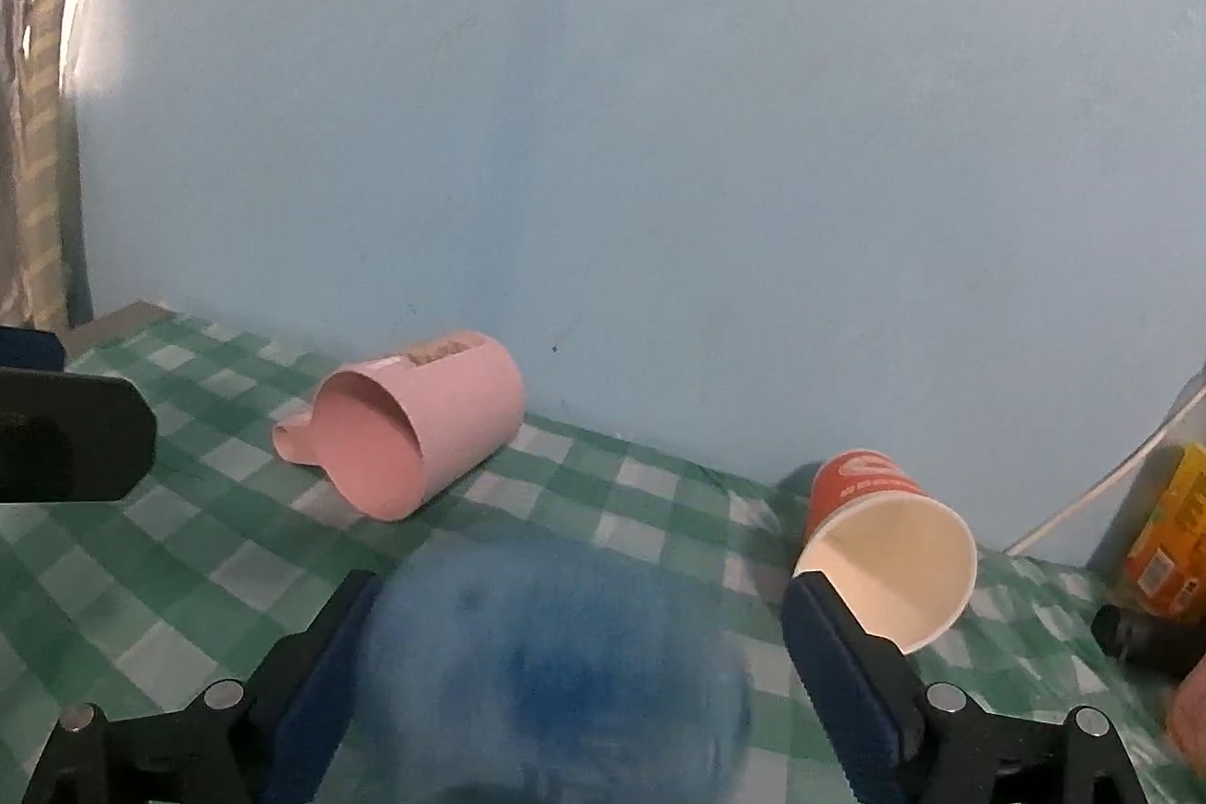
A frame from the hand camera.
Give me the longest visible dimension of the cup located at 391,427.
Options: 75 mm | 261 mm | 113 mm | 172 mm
113 mm
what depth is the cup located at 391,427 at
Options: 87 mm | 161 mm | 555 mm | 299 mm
299 mm
